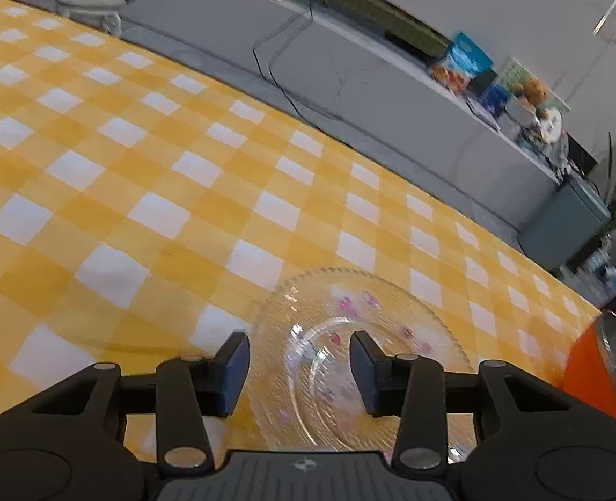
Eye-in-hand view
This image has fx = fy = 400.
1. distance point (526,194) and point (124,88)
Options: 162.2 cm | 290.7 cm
162.2 cm
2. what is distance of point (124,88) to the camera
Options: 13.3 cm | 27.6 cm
27.6 cm
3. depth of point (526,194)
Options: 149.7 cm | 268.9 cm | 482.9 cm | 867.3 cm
149.7 cm
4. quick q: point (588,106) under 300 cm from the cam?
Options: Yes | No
Yes
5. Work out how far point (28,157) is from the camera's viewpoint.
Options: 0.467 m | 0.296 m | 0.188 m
0.188 m
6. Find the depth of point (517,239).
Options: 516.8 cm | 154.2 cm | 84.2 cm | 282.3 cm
154.2 cm
